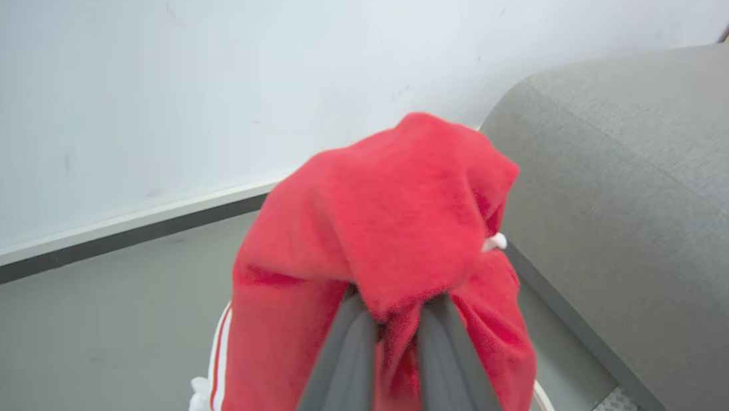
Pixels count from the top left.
which one is more distant the spot at pixel (584, 40) or the spot at pixel (693, 233)
a) the spot at pixel (584, 40)
b) the spot at pixel (693, 233)
-> a
Is the spot at pixel (726, 18) set back farther from the camera than the spot at pixel (253, 100)?
a) No
b) Yes
-> b
How far away from the viewer does the spot at pixel (698, 166) sit?
a) 16.5 cm
b) 31.9 cm
-> b
What's the distance to the spot at pixel (73, 166) from the camera position?
a) 50.9 cm
b) 26.1 cm
c) 6.9 cm
d) 13.4 cm
-> a
Find the depth of the spot at pixel (47, 40).
a) 40.4 cm
b) 76.1 cm
-> a
